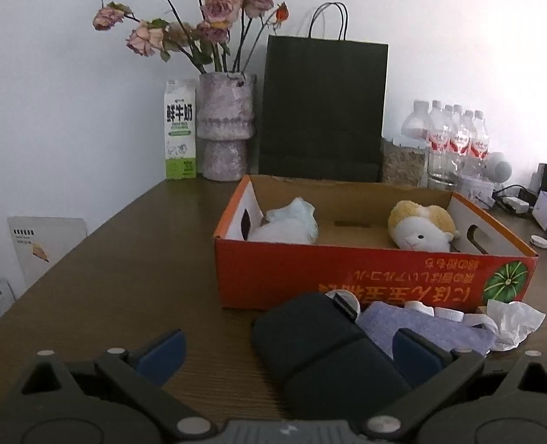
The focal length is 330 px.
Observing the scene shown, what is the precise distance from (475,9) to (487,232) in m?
0.677

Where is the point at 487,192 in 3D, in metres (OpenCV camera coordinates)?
(0.496, -0.079, 0.639)

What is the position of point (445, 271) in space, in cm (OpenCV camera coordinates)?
(15.6, 4.2, 26.4)

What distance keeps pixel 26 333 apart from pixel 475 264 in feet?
1.444

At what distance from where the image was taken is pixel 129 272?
1.167ft

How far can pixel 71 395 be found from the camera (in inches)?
2.32

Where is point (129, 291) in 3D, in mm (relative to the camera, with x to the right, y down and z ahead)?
(-155, 72, 318)

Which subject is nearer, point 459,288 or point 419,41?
point 459,288

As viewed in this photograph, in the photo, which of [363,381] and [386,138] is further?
[386,138]

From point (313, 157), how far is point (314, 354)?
53.7 cm

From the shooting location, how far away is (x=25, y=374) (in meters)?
0.065

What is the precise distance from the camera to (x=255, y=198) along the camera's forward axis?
484 millimetres

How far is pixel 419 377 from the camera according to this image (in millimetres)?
104

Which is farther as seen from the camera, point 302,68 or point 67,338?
point 302,68

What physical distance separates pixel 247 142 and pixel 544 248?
2.186 feet

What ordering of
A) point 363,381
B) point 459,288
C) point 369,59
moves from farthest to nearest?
point 369,59, point 459,288, point 363,381

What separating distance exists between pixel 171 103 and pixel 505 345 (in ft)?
2.424

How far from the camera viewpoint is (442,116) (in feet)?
2.277

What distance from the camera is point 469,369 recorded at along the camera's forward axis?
7.3cm

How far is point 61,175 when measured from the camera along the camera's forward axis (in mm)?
873

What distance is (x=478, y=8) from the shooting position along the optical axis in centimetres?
59.1

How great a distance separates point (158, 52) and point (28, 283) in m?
1.034

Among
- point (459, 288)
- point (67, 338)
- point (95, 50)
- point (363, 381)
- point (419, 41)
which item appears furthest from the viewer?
point (95, 50)
